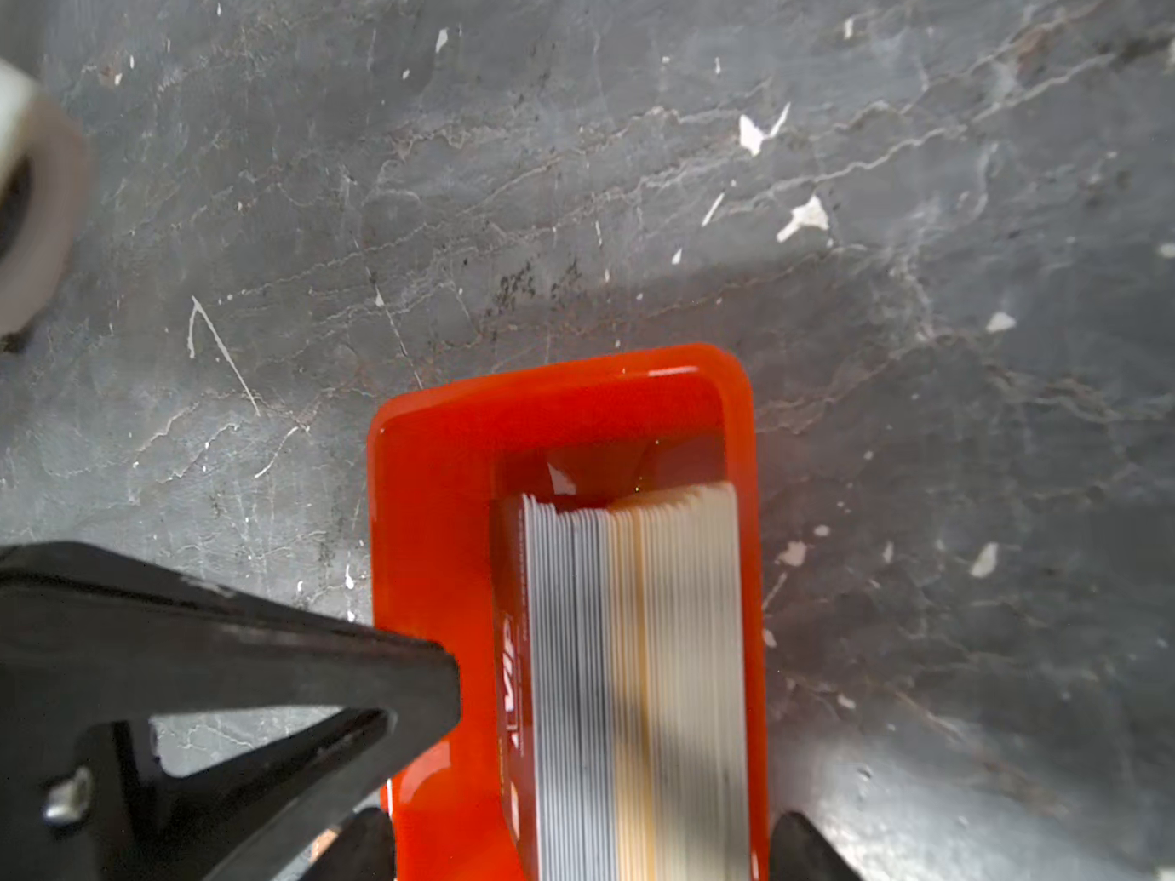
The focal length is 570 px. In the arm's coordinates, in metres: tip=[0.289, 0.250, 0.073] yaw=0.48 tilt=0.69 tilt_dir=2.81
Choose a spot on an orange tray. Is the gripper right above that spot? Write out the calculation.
Orange tray: pixel (467, 440)
Going straight down, the gripper lands at: (623, 792)
Offset right in the picture ≈ -0.056 m
Offset up in the picture ≈ 0.070 m
Picture right, in the arm's axes = (cos(yaw), sin(yaw)) = (cos(0.48), sin(0.48)) = (0.887, 0.462)
Picture up, in the arm's axes = (-sin(yaw), cos(yaw)) = (-0.462, 0.887)
Move = offset right × picture right + offset up × picture up = -0.056 × (0.887, 0.462) + 0.070 × (-0.462, 0.887) = (-0.082, 0.036) m
New position = tip + move = (0.289, 0.250) + (-0.082, 0.036) = (0.207, 0.286) m
Distance to move = √((-0.082)² + 0.036²) = 0.090 m
Lined up (within 0.02 m)? 0.090 ≥ 0.02, so no
